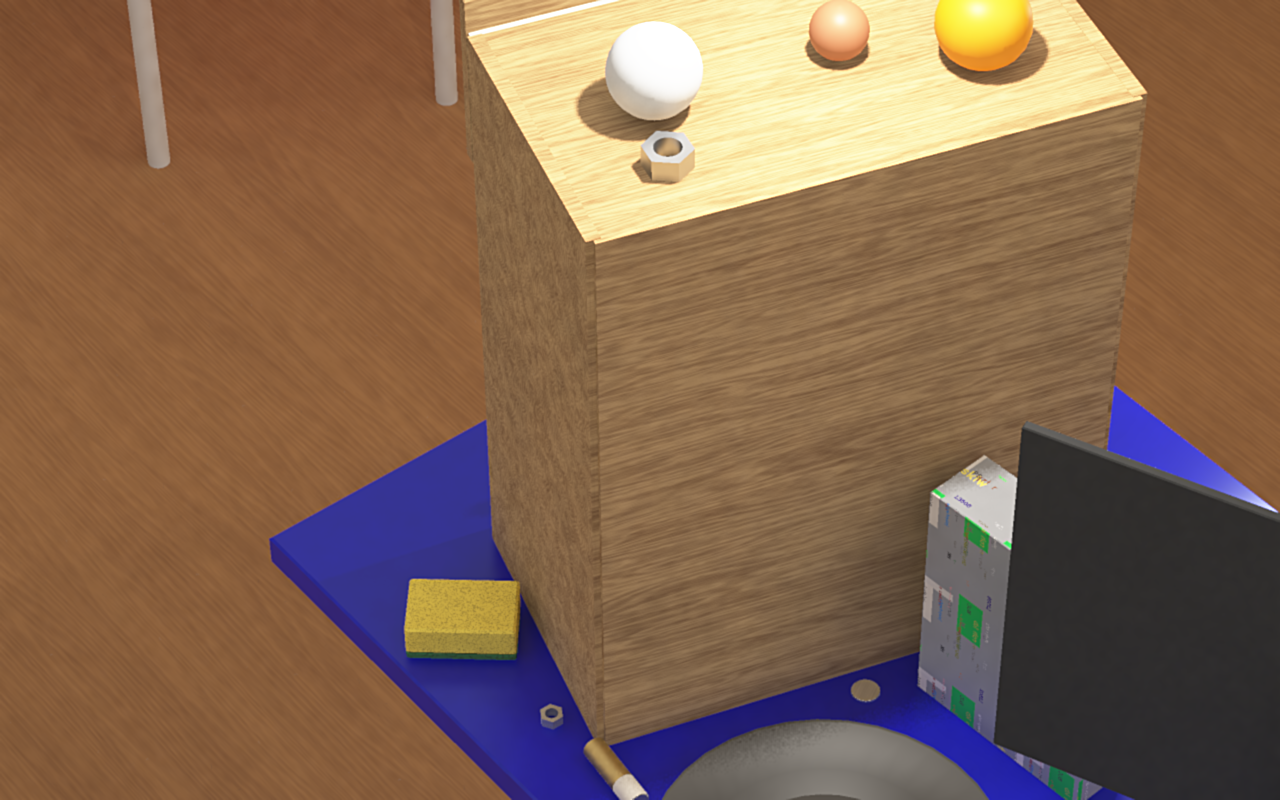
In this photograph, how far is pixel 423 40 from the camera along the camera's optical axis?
4.903 meters

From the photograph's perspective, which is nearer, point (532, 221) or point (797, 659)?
point (532, 221)

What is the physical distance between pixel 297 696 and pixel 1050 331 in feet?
5.175

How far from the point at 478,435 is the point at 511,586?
0.206 m

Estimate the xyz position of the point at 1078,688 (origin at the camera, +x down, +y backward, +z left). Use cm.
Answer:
(20.3, -262.9, -30.9)

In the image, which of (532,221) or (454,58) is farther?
(454,58)

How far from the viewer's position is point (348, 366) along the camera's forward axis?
445.7cm

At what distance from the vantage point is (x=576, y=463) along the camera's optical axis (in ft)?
8.719

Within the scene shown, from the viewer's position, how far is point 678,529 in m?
2.694

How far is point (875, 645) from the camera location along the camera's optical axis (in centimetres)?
286.9

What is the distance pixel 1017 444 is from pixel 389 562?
0.526 m

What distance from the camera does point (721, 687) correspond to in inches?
111.51

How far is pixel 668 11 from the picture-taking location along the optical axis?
2.651m

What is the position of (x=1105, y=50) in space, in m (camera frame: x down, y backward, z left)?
(-0.245, -2.615, -0.326)

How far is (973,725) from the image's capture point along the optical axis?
9.298ft

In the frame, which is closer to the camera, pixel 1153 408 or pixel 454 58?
pixel 1153 408

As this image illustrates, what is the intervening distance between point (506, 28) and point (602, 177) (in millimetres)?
176
